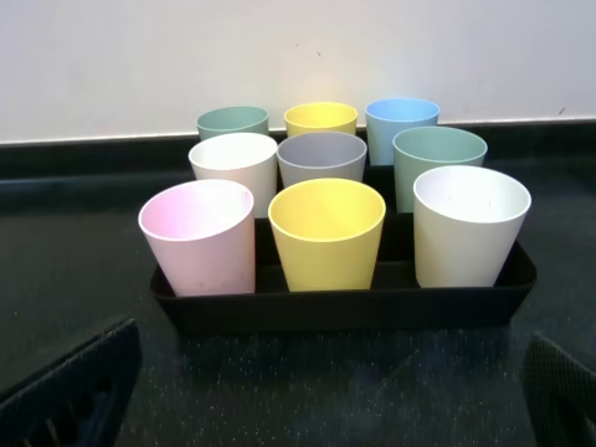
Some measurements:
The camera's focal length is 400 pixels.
Question: Tell me: the black tray at (344, 309) or the white wall at (319, 50), which is nearer the camera?
Answer: The black tray.

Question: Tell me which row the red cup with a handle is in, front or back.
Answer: There is no red cup with a handle; the cups are handleless and come in pastel colours such as pink, yellow and blue.

Question: Report the depth value at point (184, 40).
Answer: 43.9 centimetres.

Question: Does the camera see point (344, 52) from a shorter distance than the white cup at (469, 224)? (Y/N)
Answer: N.

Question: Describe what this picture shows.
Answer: Nine pastel-coloured cups are arranged in three rows in a black tray on a dark speckled surface, with a pale wall behind and dark gripper fingers at the lower corners.

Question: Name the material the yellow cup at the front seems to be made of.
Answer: Smooth plastic, it seems

